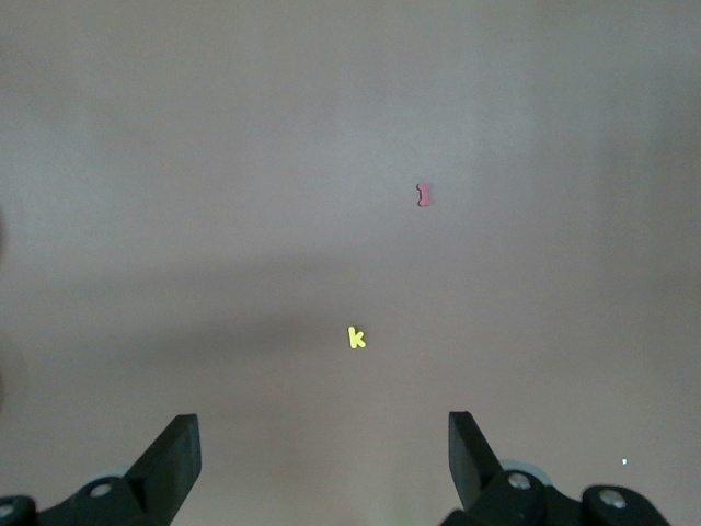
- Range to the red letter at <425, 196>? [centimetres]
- 61.3 cm
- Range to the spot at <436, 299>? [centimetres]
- 63.8 cm
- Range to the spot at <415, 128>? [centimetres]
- 60.2 cm
